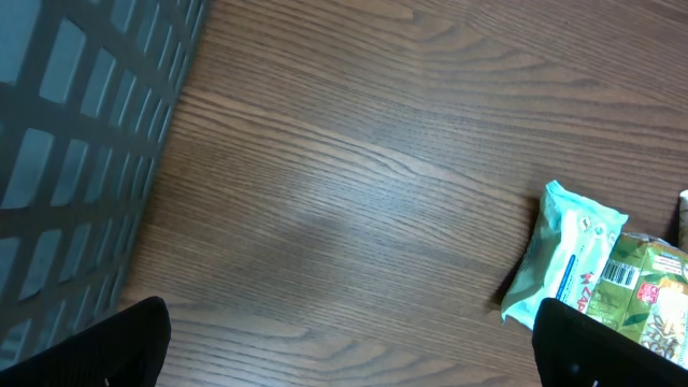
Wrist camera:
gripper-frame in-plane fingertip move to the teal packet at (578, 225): Right: 19.0 cm; down: 7.4 cm.
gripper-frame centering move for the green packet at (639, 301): Right: 24.8 cm; down: 13.7 cm.
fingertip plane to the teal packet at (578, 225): 17.2 cm.
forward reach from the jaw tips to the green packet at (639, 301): 15.2 cm.
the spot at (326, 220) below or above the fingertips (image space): Above.
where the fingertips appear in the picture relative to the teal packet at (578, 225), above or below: Below.
